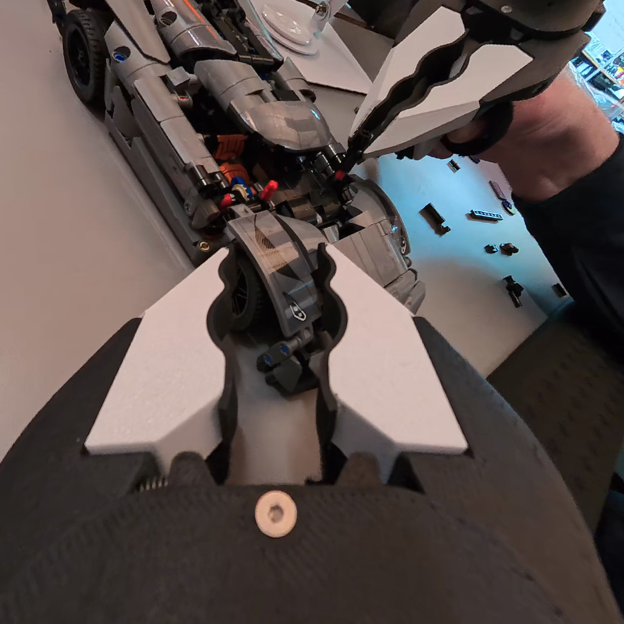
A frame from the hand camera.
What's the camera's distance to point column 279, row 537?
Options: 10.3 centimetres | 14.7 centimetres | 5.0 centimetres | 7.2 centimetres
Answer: 5.0 centimetres
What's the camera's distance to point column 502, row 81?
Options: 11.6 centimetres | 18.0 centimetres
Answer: 18.0 centimetres
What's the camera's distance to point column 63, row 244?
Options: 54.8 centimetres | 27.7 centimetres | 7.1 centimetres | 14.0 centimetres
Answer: 14.0 centimetres
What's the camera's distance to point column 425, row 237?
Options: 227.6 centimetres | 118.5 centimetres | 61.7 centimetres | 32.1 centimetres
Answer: 32.1 centimetres
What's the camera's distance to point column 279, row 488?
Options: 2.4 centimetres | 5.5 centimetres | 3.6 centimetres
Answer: 5.5 centimetres
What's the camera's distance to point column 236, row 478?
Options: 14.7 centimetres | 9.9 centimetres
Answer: 14.7 centimetres
